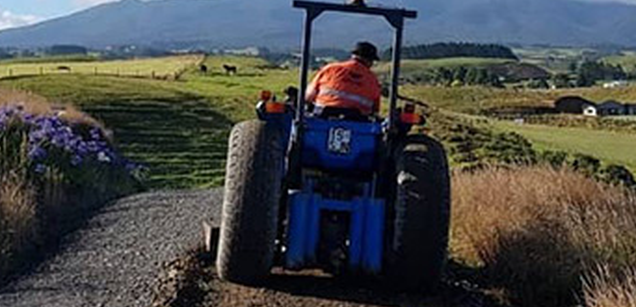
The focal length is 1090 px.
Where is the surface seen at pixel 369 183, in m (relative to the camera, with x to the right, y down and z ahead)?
(0.50, 0.29, 10.76)

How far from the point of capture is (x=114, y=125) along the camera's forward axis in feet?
133

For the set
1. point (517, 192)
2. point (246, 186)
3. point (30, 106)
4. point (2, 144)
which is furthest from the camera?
point (30, 106)

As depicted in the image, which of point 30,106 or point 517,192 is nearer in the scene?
point 517,192

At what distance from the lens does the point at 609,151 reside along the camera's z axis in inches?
2865

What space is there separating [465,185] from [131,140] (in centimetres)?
2303

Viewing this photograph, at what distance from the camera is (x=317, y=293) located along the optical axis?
10.1 m

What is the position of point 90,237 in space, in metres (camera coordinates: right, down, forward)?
(-2.98, 1.09, 14.33)

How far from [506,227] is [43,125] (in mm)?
9567

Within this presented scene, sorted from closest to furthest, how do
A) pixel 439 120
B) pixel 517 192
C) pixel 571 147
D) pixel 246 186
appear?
pixel 246 186 < pixel 517 192 < pixel 439 120 < pixel 571 147

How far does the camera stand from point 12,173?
49.8ft

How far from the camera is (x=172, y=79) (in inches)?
2759

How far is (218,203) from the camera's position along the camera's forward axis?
18.3 metres

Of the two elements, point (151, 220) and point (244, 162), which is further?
point (151, 220)

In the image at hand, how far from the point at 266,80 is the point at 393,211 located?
184 feet

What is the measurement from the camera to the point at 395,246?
32.9 feet

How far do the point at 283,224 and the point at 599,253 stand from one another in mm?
3129

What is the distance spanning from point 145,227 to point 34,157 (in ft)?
11.6

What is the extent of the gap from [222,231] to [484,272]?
328 centimetres

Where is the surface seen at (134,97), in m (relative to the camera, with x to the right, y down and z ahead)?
(-8.71, -2.66, 51.57)

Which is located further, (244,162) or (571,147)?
(571,147)

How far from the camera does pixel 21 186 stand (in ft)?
50.3

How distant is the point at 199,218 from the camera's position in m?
16.0
